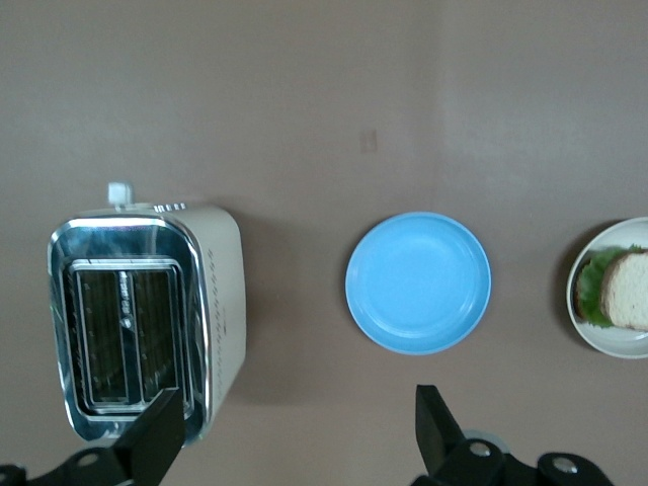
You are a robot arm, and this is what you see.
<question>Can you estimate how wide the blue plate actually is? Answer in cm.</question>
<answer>Approx. 19.8 cm</answer>
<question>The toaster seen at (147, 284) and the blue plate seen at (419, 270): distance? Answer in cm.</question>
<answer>Approx. 34.5 cm</answer>
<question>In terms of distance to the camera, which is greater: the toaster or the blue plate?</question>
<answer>The blue plate</answer>
